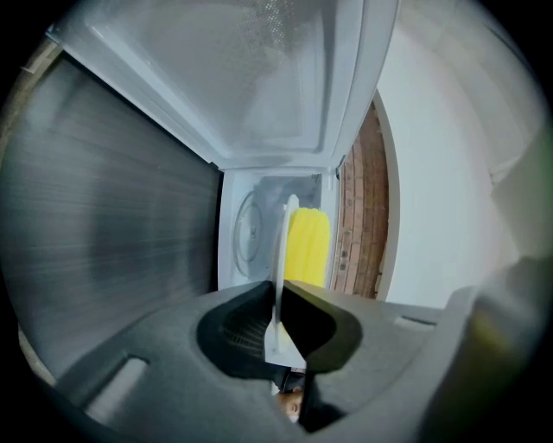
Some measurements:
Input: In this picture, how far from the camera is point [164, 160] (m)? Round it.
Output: I'd estimate 0.14 m.
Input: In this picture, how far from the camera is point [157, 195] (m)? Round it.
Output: I'd estimate 0.14 m.
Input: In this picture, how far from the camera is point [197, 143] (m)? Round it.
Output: I'd estimate 0.16 m.
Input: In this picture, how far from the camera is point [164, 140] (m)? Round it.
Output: I'd estimate 0.14 m.
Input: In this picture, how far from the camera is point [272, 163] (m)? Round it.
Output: I'd estimate 0.23 m.
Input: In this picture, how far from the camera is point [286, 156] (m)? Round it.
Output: I'd estimate 0.20 m.
